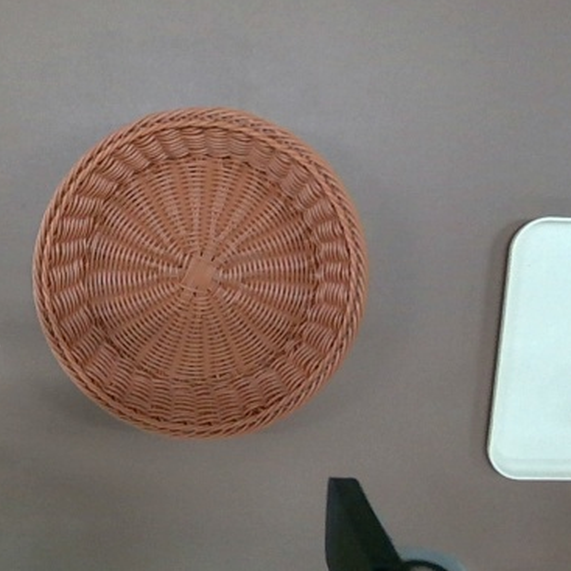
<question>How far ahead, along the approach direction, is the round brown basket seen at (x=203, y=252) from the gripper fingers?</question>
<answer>41.0 cm</answer>
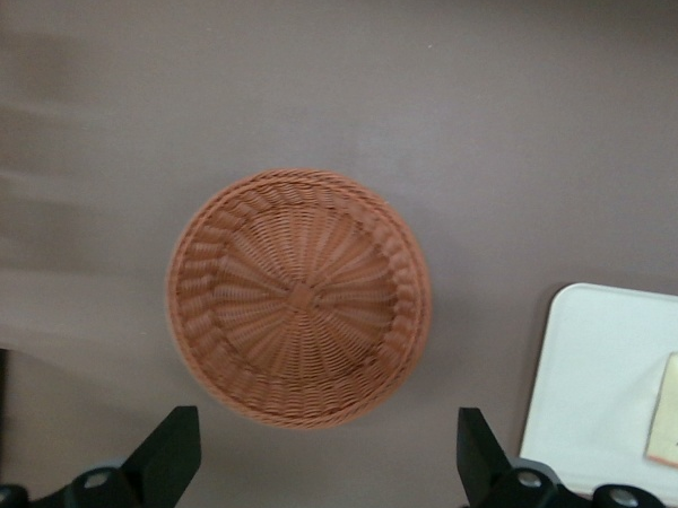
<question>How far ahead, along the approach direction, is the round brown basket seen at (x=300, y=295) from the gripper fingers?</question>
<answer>35.6 cm</answer>
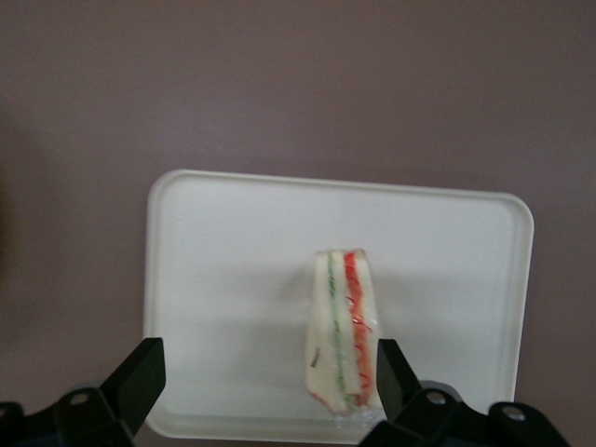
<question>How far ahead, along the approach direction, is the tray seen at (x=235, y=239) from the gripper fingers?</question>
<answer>19.8 cm</answer>
